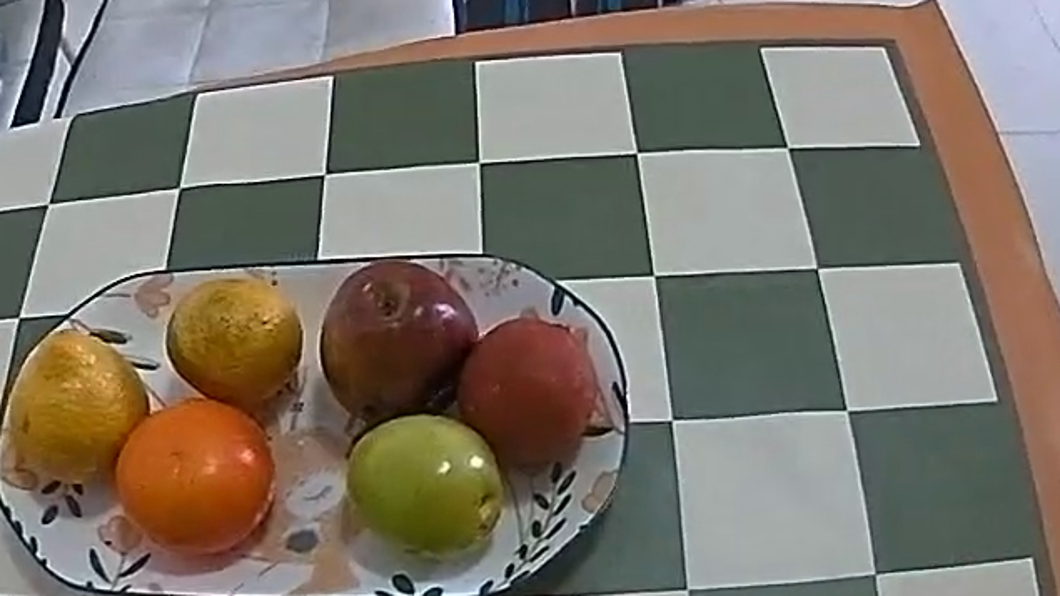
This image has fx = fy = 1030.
With sorted(objs, key=lambda o: -o.x), would the orange near x=192, y=474 appear after or before a detection at the image's centre column?
after
If sunlight bounced off a mirror at the red apple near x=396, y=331 and landed on the orange near x=192, y=474, which way in the frame would the reflected light travel, right or left?
left
